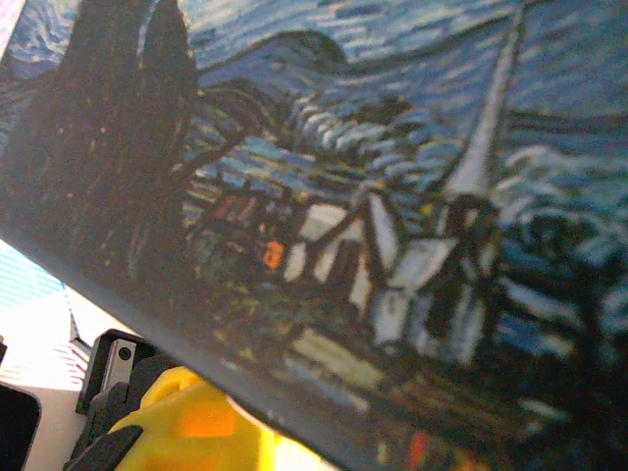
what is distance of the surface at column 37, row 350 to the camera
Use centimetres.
59.4
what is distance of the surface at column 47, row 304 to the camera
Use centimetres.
60.2
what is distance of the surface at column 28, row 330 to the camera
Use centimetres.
58.6
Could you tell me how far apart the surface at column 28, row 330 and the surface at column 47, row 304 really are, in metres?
0.044
